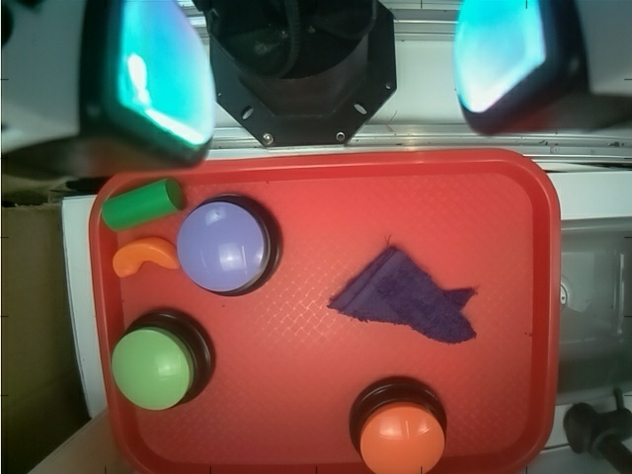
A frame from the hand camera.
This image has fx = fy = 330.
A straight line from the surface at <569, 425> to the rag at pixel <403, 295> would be 8.1 in long.
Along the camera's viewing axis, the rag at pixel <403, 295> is 10.9 in out.
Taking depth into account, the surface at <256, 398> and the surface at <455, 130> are 11.6 in apart.
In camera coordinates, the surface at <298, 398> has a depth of 11.4 in.
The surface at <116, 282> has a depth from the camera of 11.2 in.
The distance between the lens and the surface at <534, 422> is 11.0 in.
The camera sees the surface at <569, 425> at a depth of 11.0 in.
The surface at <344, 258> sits 11.2 in from the camera.
